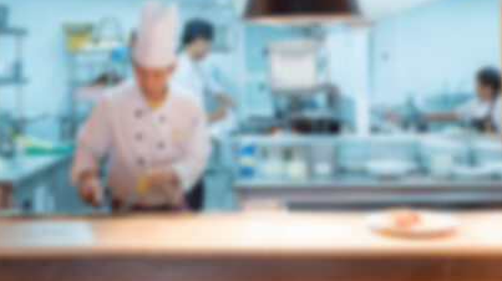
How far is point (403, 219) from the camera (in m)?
2.13
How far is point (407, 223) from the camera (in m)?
2.07
